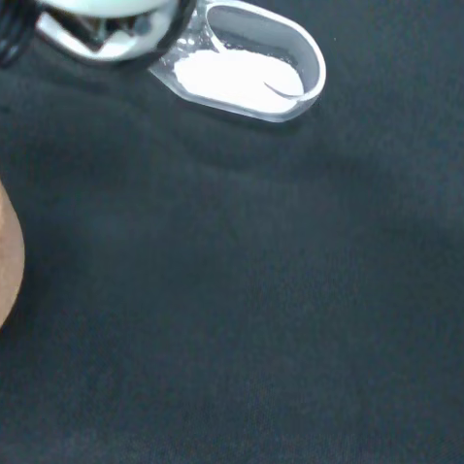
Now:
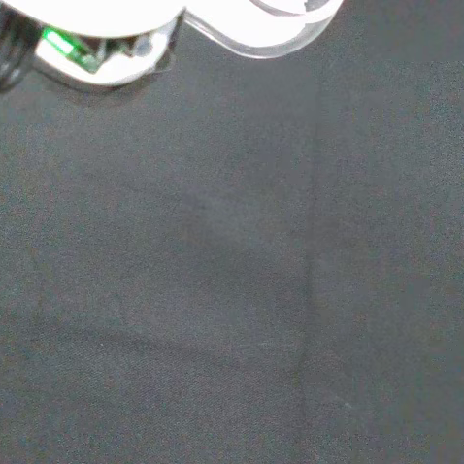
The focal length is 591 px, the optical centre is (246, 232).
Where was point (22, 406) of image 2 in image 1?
out of view
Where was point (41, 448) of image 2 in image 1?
out of view
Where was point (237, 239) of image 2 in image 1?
out of view
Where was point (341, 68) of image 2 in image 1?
out of view
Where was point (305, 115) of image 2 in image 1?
out of view
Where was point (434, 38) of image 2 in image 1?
out of view
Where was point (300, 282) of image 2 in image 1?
out of view
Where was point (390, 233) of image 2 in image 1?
out of view
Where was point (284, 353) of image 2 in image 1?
out of view
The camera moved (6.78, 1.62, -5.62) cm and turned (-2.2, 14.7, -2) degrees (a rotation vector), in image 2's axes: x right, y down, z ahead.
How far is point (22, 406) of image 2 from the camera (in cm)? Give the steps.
Match in image 1: out of view, so can't triangulate
Estimated depth ≈ 22.3 cm
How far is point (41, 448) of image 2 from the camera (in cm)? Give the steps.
Match in image 1: out of view, so can't triangulate
Estimated depth ≈ 22.0 cm
